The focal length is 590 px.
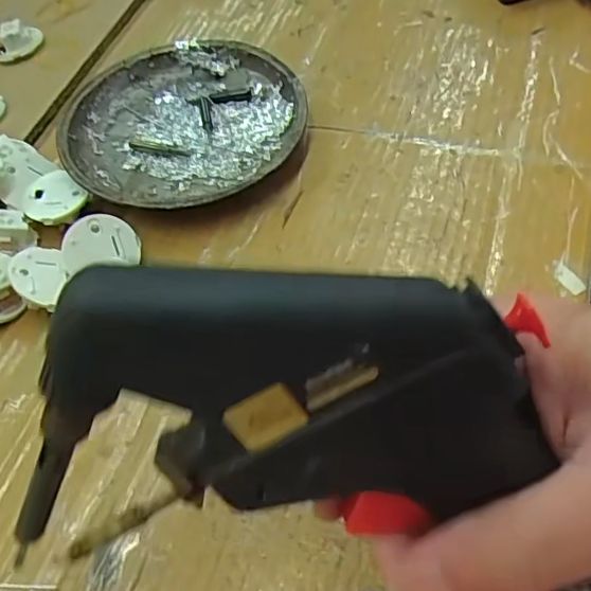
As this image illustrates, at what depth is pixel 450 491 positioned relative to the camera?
0.519ft

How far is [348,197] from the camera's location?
32.9 centimetres

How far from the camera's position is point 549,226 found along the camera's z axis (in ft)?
0.986

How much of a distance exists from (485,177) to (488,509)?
209 millimetres

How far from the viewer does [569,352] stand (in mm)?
160

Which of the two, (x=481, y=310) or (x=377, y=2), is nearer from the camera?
(x=481, y=310)

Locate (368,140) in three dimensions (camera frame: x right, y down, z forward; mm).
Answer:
(43, -92, 351)

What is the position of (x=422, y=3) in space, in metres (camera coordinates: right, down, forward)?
(0.090, -0.206, 0.421)

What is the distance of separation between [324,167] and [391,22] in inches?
5.50

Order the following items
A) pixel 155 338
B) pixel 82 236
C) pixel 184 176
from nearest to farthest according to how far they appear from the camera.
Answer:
pixel 155 338 < pixel 82 236 < pixel 184 176

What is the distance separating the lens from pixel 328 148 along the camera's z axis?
13.94 inches

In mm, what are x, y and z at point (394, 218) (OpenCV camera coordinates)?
(52, -41, 315)

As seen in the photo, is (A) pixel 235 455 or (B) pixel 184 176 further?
(B) pixel 184 176

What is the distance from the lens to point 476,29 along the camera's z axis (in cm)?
39.2

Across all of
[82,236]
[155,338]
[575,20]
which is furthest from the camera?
[575,20]

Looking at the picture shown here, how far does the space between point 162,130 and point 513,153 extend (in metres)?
0.213

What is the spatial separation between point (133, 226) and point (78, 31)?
252 mm

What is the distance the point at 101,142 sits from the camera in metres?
0.373

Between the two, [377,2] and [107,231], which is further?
[377,2]

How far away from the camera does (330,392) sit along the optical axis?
0.142 m

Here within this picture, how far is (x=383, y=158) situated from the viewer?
1.120 ft
